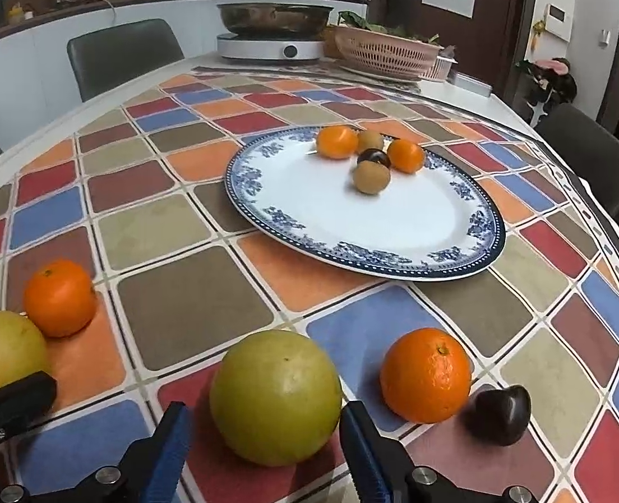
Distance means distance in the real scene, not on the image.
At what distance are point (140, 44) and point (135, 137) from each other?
2.193ft

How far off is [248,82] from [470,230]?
0.45m

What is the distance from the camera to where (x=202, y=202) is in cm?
23.7

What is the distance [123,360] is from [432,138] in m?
0.41

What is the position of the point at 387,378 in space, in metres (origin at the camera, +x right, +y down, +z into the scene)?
(0.032, 0.049, 0.129)

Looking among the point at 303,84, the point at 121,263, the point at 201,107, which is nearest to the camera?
the point at 121,263

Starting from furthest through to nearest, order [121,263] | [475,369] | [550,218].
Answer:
[550,218], [121,263], [475,369]

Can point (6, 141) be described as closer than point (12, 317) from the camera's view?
No

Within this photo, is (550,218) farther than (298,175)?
Yes

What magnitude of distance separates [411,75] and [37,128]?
1.04m

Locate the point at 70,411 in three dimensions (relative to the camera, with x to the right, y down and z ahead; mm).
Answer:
(-104, 67, 113)

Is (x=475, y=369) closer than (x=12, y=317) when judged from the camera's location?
No

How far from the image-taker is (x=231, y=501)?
3.89 inches

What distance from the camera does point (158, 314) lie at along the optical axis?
160 millimetres

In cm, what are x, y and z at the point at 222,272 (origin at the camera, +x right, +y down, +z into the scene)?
(-4.8, 1.1, 18.6)

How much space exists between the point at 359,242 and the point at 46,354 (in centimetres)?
18.2

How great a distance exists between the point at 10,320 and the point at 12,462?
2.57 inches

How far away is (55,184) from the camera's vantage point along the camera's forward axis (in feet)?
0.84

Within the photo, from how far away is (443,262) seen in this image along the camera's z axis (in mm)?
197

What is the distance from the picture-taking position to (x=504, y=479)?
11.2 cm

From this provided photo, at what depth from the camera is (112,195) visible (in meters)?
0.24

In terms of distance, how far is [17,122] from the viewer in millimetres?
701

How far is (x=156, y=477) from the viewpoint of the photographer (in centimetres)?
6.6
